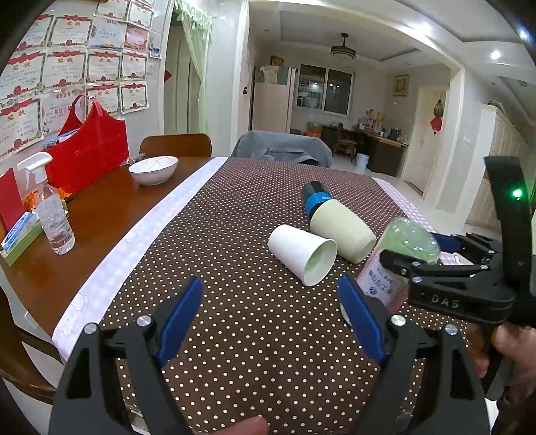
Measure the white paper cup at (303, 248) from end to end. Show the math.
Actual size: about 10.4 cm
Edges: (280, 225), (328, 272)
Size in the image = sqrt((328 - 280)^2 + (272 - 225)^2) = 67 px
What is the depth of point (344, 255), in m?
0.322
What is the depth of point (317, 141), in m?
0.998
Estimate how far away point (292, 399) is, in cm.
14.8
